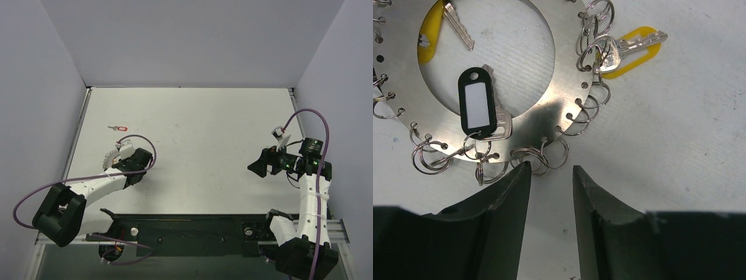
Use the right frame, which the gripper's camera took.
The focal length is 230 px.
Distance (the spot at (643, 18), the spot at (720, 141)) (centimetres): 10.5
closer to camera (the spot at (720, 141) vs the spot at (595, 261)): spot at (595, 261)
est. distance the spot at (718, 107) to the spot at (726, 47) (centimetres): 4.3
